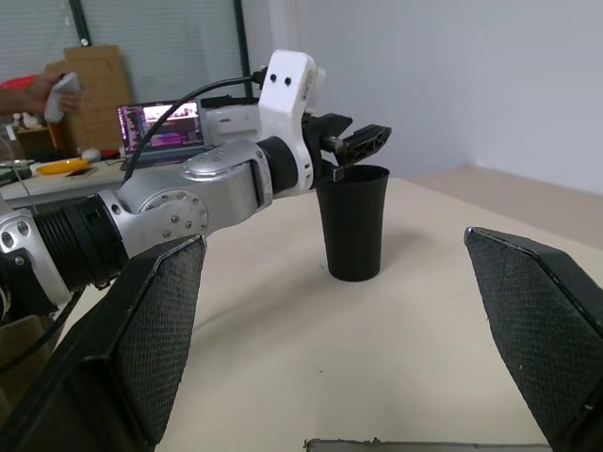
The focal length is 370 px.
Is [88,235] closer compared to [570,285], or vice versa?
[570,285]

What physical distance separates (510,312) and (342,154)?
0.873 ft

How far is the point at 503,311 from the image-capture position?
0.083 m

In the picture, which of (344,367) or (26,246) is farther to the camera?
(344,367)

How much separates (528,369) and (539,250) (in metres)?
0.024

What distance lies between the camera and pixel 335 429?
0.776 ft

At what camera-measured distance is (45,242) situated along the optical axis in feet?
0.709

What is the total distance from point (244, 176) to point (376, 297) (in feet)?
0.622

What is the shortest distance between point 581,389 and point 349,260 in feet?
1.106

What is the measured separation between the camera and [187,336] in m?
0.086

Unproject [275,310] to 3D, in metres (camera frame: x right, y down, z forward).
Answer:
(-0.021, 0.085, 0.372)

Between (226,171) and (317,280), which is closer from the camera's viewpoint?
(226,171)

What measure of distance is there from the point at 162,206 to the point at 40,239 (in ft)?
0.233

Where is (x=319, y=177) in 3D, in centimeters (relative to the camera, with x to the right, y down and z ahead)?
(2.1, -4.4, 33.7)

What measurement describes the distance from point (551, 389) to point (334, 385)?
0.737ft

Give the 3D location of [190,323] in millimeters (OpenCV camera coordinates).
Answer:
(-25, 23, 89)

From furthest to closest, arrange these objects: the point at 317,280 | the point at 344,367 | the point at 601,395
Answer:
the point at 317,280, the point at 344,367, the point at 601,395

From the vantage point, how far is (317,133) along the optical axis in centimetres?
32.3

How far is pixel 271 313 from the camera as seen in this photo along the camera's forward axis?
1.204 feet

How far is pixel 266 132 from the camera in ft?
1.056

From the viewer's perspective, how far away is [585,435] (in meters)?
0.061

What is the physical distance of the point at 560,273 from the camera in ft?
0.226

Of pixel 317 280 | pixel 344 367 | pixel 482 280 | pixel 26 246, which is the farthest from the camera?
pixel 317 280
